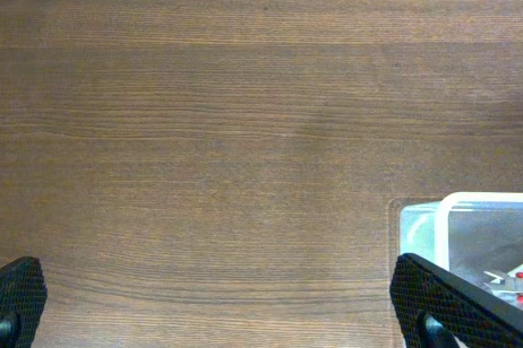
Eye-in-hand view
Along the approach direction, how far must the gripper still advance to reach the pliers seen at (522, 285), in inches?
6.5 inches.
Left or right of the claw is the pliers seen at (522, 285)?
Right.
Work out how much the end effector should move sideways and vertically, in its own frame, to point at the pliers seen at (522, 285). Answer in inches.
10.6 inches right and 7.2 inches down.
